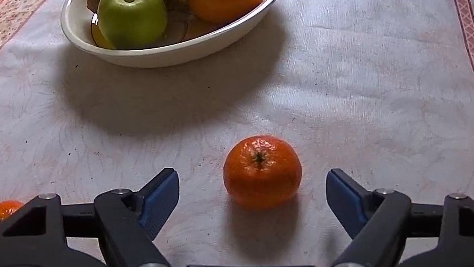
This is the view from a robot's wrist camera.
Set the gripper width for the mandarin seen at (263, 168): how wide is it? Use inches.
1.5 inches.
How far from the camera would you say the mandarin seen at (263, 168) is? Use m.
0.154 metres.
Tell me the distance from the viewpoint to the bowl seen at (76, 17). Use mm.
263 millimetres.
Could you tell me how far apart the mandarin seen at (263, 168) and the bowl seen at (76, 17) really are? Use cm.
21.9 centimetres.
